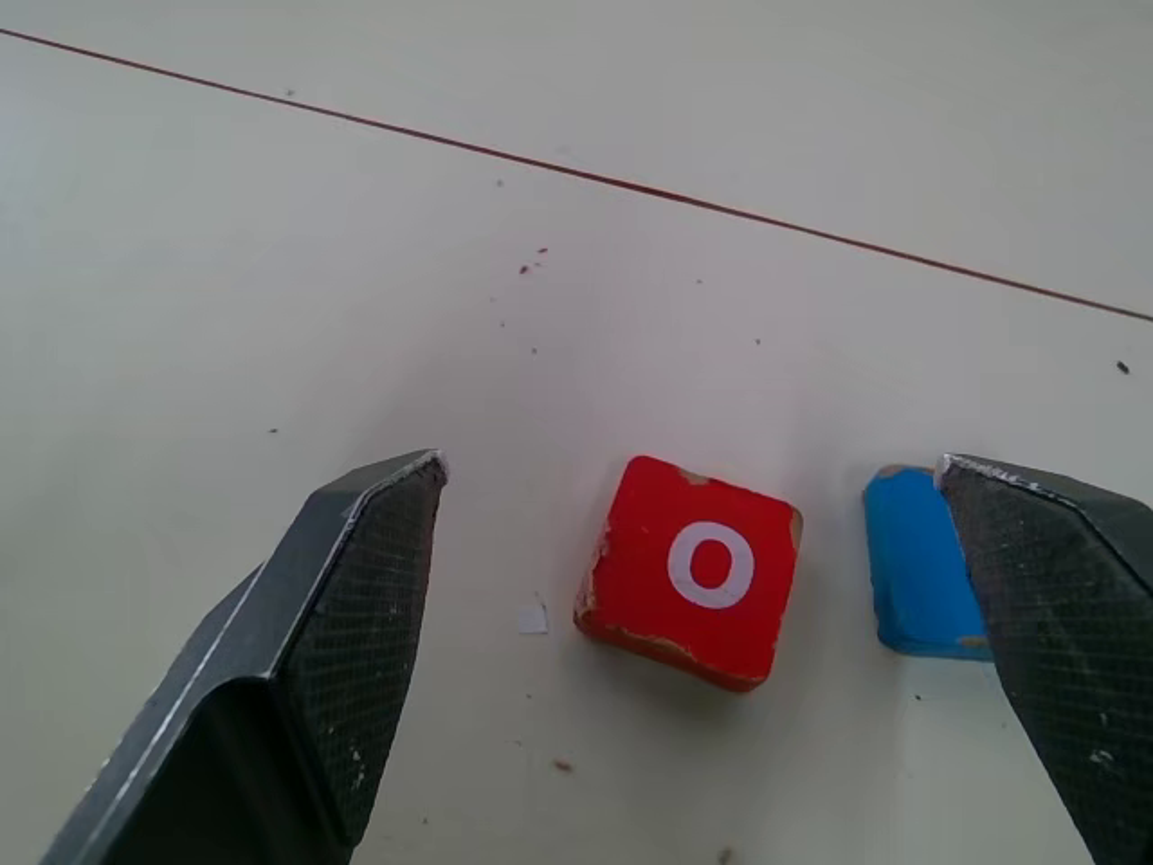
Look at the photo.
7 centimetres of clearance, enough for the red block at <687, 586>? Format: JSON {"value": true}
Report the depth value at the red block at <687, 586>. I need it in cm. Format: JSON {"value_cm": 11.4}
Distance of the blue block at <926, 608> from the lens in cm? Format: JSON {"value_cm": 11.9}
